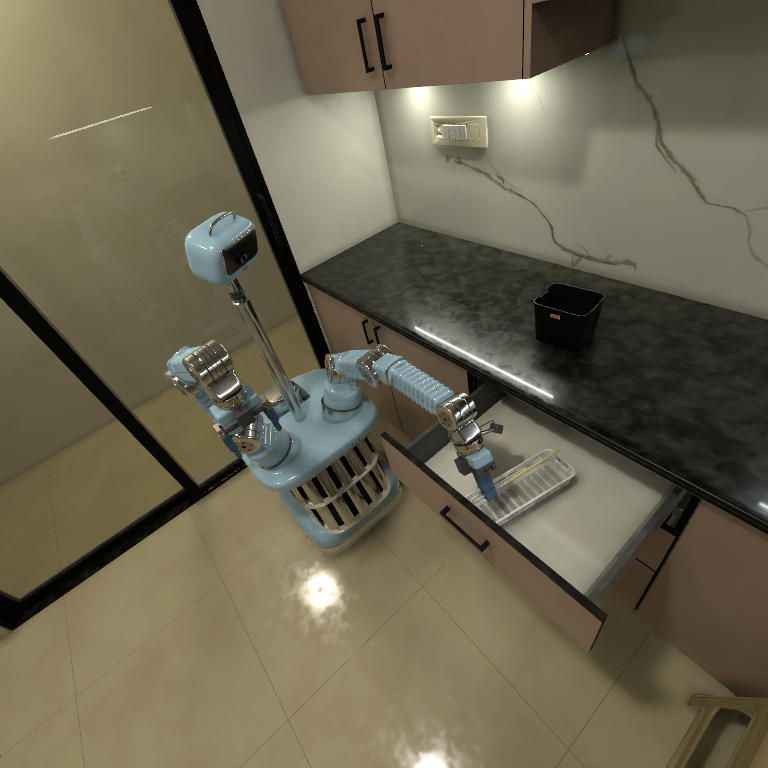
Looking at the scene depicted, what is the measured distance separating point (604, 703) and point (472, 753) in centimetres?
41.4

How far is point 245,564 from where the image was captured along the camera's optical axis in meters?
1.76

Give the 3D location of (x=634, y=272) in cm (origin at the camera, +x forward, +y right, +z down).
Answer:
(128.1, 78.9, -35.1)

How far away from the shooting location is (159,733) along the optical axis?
1372mm

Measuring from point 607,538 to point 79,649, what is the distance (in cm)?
200.7

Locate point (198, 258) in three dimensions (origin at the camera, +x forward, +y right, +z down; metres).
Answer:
(1.034, -0.472, -0.319)

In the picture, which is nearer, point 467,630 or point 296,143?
point 467,630

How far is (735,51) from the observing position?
2.807 ft

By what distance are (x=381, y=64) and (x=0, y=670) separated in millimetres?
2637

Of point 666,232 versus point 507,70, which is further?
point 666,232

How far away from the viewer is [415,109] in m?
1.60

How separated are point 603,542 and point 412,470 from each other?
468 mm

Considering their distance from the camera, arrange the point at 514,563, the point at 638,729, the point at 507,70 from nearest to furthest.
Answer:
the point at 514,563, the point at 507,70, the point at 638,729

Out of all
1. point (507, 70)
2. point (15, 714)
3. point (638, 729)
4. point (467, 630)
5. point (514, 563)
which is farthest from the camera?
point (15, 714)

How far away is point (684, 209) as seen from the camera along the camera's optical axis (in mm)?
1083

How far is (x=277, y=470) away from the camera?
141.6cm

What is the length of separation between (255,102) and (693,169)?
1.40m

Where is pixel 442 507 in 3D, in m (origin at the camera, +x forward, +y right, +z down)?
(1.029, 0.148, 0.312)

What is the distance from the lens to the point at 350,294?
64.40 inches

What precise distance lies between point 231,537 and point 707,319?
6.461 feet

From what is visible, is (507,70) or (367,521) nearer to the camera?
(507,70)

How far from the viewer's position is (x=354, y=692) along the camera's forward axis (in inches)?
52.88

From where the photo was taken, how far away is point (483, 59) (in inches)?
37.41
